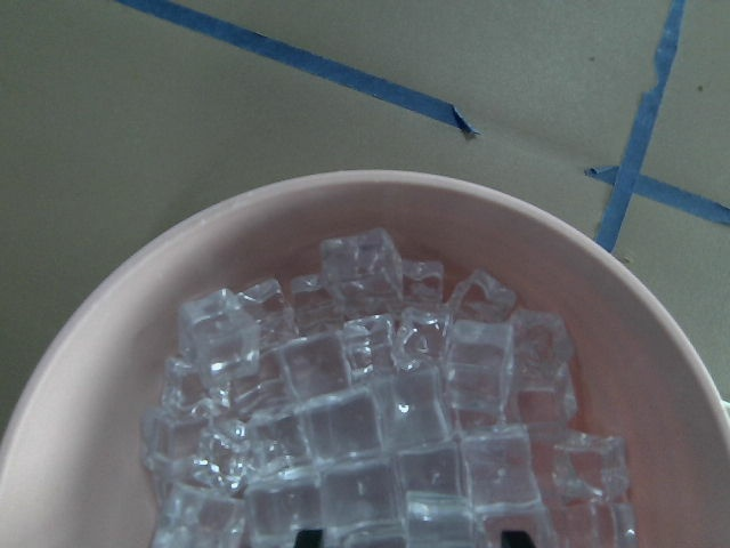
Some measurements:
<question>Give the depth of the spot at x=611, y=34 relative to the camera. Measure in centimeters. Round it.</question>
<answer>27 cm.</answer>
<question>whats closer to the camera the spot at x=468, y=143 or the spot at x=613, y=365</question>
<answer>The spot at x=613, y=365.</answer>
<question>Tell me the distance from the viewpoint to the spot at x=58, y=393. Measure in centimeters. Round it.</question>
<answer>15 cm.</answer>
<question>Which is the far one, the spot at x=348, y=94 or the spot at x=202, y=258?</question>
<answer>The spot at x=348, y=94.</answer>
